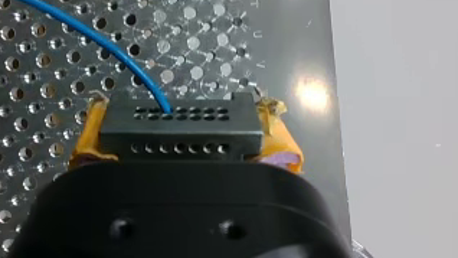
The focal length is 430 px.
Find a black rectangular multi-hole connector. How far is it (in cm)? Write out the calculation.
Position in the image: (209, 130)
Edge pixels: (101, 126), (259, 126)
Size in pixels = 259 - 101 = 158 px
Real size ≈ 4.1 cm
Depth = focal length · real size / size in pixels = 430 · 4.1 / 158 = 11.2 cm
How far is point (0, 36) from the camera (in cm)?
29.0
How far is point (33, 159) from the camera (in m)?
0.30
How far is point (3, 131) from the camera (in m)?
0.29
